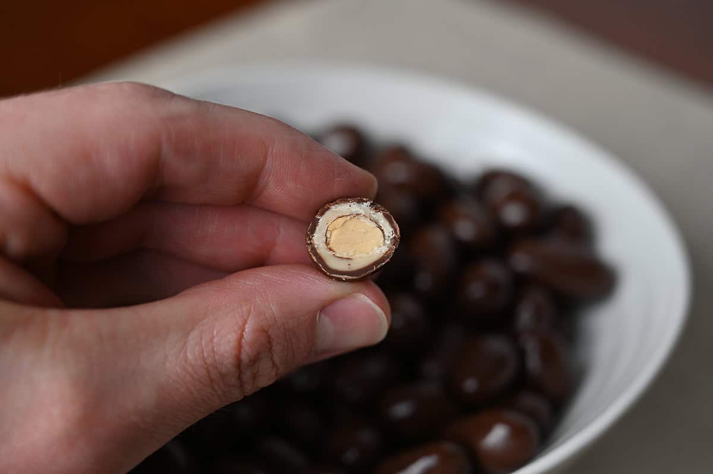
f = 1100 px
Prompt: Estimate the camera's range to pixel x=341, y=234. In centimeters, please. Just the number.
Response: 20.4

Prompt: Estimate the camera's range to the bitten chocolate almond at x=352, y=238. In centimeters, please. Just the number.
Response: 20.3

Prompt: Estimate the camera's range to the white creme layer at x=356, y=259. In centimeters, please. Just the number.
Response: 20.1

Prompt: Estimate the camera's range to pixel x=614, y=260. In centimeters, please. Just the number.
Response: 27.4

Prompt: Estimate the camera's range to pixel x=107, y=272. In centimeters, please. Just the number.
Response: 22.2

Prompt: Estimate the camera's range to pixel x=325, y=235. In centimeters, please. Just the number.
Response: 20.4

